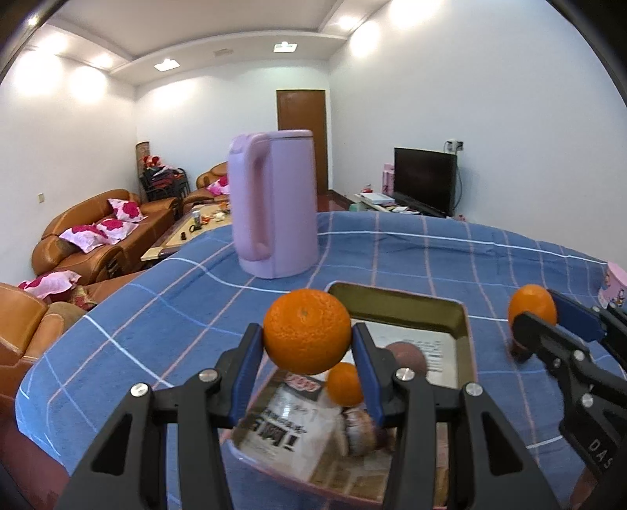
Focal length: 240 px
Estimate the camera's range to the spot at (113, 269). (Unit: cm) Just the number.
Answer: 142.8
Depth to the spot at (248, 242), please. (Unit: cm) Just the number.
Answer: 27.6
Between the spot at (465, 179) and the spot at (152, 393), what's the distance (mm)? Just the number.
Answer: 1854
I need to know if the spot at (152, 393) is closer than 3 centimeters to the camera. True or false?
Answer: false
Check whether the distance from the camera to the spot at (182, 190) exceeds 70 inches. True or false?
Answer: true
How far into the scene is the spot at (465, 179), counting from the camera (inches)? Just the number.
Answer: 52.5
